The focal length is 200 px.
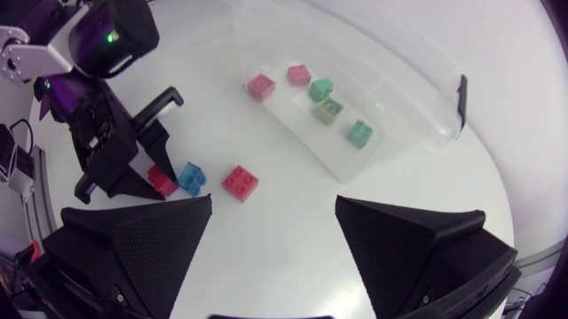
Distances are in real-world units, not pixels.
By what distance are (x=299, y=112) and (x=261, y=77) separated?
2.85 inches

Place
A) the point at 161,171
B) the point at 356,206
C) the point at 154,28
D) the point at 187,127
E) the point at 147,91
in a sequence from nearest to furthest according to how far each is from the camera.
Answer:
1. the point at 356,206
2. the point at 154,28
3. the point at 161,171
4. the point at 187,127
5. the point at 147,91

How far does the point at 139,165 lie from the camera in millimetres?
245

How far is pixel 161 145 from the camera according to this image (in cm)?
18.5

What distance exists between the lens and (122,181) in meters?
0.161

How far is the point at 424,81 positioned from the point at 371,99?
16.5 centimetres

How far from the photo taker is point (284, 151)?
0.282 meters

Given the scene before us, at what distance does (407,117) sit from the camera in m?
0.110

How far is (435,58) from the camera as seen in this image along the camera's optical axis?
0.608 feet

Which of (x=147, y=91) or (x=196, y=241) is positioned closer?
(x=196, y=241)

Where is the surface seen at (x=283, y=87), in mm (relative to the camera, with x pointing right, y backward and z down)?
(9, -237, -75)

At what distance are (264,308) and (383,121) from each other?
233 millimetres

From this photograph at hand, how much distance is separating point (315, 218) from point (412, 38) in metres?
0.277

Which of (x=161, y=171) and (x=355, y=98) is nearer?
(x=355, y=98)

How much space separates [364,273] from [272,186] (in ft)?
0.627

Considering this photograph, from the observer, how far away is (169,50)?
1.214ft

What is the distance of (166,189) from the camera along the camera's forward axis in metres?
0.217

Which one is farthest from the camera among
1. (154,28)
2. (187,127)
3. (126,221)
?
(187,127)

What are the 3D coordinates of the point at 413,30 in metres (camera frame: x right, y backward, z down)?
(0.185, -0.190, -0.160)

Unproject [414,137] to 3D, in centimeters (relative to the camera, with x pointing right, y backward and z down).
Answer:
(9.8, -11.9, -0.8)

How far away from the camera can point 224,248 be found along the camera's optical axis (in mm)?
212

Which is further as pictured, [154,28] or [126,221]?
[154,28]

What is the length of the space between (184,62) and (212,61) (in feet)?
0.201
